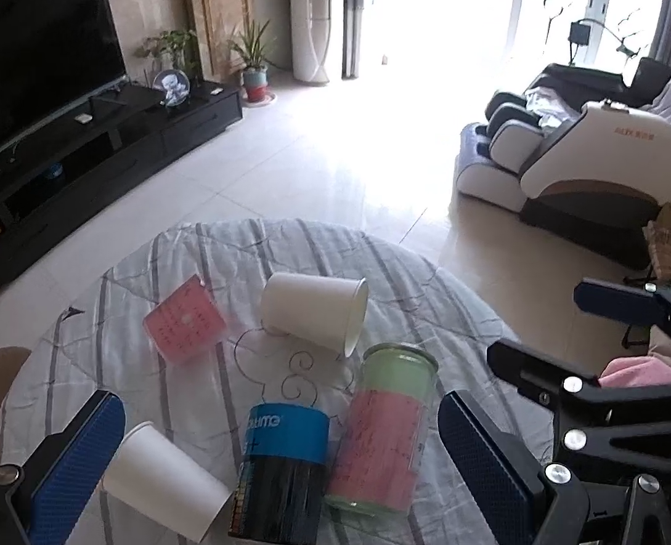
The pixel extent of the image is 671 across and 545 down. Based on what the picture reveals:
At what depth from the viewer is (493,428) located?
89 mm

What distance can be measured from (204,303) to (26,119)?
1.554 meters

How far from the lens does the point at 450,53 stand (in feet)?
8.319

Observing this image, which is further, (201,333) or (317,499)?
(201,333)

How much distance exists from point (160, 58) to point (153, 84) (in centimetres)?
27.0

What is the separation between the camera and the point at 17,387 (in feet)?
0.935

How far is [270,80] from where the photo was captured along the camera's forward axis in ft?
8.016

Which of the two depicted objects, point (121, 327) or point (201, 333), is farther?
point (121, 327)

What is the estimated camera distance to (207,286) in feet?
1.295

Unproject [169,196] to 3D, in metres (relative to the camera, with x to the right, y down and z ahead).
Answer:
(-0.722, -0.345, 1.541)

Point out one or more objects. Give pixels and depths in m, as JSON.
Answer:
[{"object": "blue can", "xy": [281, 476], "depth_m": 0.229}]

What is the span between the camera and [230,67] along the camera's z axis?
6.688 feet

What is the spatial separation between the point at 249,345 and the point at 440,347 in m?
0.189

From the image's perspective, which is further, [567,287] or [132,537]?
[567,287]

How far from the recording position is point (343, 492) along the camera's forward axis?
229 mm

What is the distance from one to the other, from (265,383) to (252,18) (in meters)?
2.380

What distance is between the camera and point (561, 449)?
3.37 inches

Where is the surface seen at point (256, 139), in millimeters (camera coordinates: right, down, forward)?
(-398, -704, 1883)
